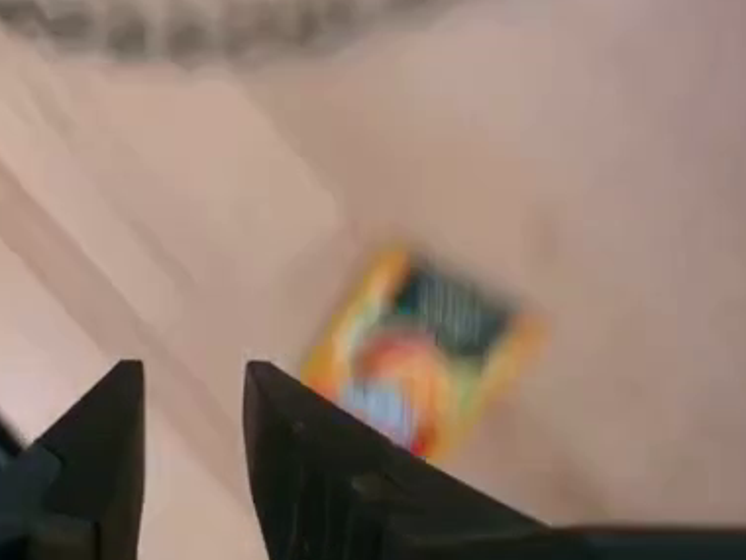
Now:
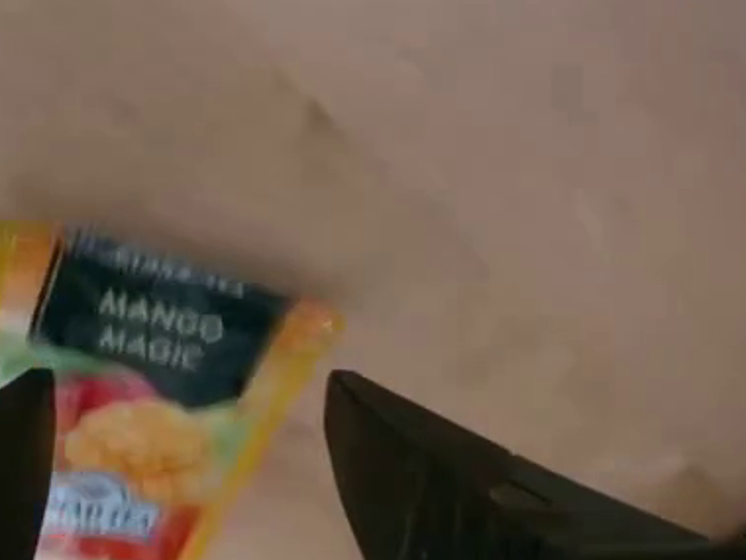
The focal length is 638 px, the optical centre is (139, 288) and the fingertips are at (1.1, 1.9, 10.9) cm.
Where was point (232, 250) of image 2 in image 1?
[497, 278]
